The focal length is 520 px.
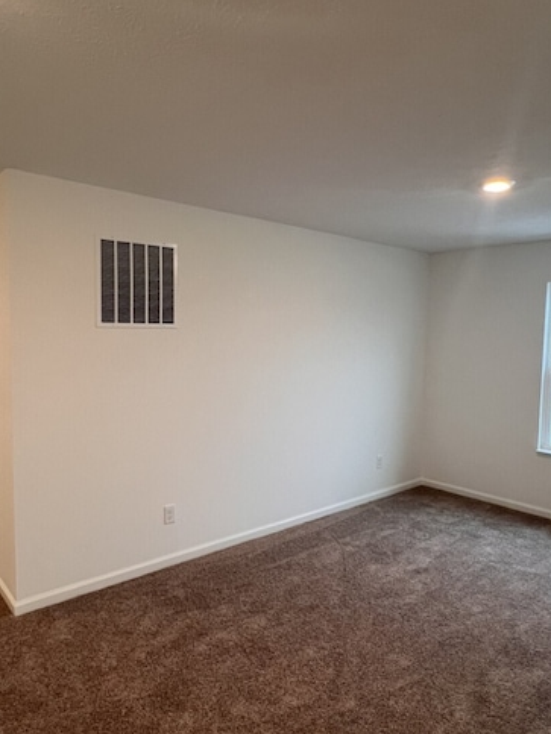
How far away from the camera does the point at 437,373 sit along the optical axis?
218 inches

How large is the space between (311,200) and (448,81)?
1.64 metres

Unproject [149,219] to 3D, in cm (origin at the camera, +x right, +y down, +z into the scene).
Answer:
(-80, -93, 325)

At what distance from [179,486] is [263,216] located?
2.02 metres

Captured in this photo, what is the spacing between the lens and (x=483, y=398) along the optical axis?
17.0ft

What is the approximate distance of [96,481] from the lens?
3.12 metres

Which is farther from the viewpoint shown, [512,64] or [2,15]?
[512,64]

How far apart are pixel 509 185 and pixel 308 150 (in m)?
1.27

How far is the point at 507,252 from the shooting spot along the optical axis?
16.3 feet

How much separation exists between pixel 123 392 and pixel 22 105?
1.71 metres

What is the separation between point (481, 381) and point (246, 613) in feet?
11.1

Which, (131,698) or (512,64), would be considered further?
(131,698)

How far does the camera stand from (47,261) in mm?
2849

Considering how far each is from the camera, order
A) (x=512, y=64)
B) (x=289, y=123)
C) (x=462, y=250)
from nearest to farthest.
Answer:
1. (x=512, y=64)
2. (x=289, y=123)
3. (x=462, y=250)

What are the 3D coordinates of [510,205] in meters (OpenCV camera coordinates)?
(1.51, -1.05, 3.44)

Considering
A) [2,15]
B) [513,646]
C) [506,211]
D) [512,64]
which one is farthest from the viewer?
[506,211]

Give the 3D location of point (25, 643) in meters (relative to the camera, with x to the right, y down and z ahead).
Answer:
(-1.29, 1.42, 2.59)

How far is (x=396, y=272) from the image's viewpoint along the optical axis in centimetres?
515

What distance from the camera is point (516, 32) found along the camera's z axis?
1462 mm

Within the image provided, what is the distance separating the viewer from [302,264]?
4.25m

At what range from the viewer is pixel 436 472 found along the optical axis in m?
5.59

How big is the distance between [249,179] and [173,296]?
943mm
